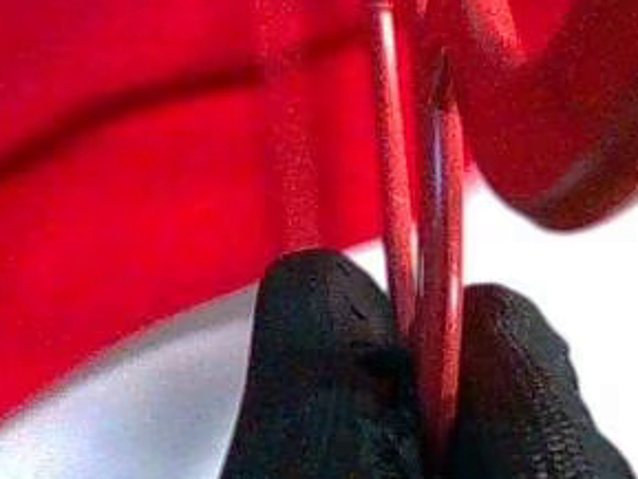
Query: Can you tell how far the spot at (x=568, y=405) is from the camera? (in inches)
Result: ~2.7 in
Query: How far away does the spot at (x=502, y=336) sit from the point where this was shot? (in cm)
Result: ~7.4 cm
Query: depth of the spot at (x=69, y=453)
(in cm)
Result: ~21.2 cm
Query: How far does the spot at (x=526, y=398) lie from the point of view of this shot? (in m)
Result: ~0.068 m
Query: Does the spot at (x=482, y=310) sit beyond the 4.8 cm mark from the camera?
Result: yes
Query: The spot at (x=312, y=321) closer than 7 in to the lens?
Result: yes
